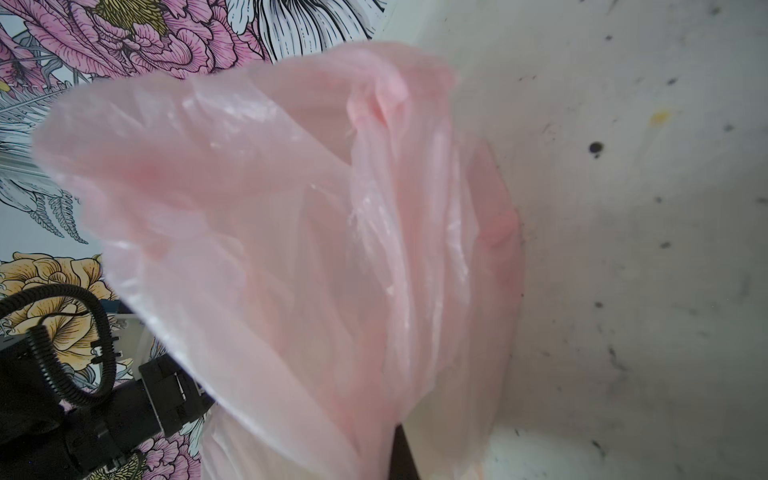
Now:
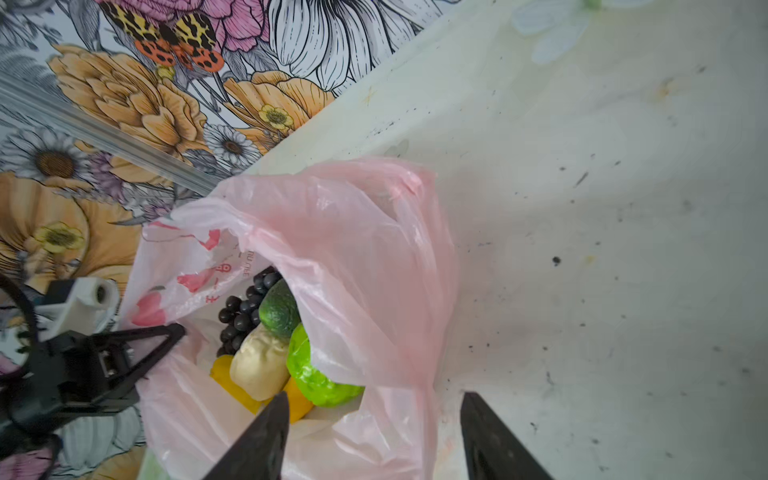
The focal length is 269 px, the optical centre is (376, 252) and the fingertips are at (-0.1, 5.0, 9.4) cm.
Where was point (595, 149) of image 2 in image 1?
out of view
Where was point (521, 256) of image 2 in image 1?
[541, 165]
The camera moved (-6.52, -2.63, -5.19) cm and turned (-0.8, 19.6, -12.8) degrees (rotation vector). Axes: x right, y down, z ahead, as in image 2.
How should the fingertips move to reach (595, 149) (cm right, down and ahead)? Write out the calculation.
In image 1: out of view, so can't triangulate
Depth ~ 17.3 cm
Right of the camera ~ 14.1 cm
Down from the camera ~ -6.3 cm
From the fingertips = (right, down, depth) - fingertips = (14.1, -6.3, 17.3) - (-0.1, 5.0, 9.4) = (14.2, -11.3, 7.9) cm
Between the fingers? no
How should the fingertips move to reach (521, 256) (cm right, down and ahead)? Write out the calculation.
In image 1: (541, 165)
Lens distortion: small
Without the rotation = (541, 165) rotated by (0.8, -19.6, 12.8) degrees = (447, 197)
Shift in x = 447 - 521 = -74 px
Pixels from centre = 447 - 376 = 71 px
Depth = (focal length * move right - pixels from centre * move ahead) / shift = (269 * (-6.52) - 71 * (-5.19)) / (-74) = (-1753.88 - (-368.49)) / (-74) = -1385.39 / (-74) = 18.7 cm
Right of the camera = (x - centre x) * depth / focal length = (521 - 376) * 18.7 / 269 = 10.1 cm
Down from the camera = (y - centre y) * depth / focal length = (256 - 252) * 18.7 / 269 = 0.3 cm
From the fingertips = (right, down, depth) - fingertips = (10.1, 0.3, 18.7) - (-0.1, 5.0, 9.4) = (10.2, -4.7, 9.3) cm
Between the fingers? no
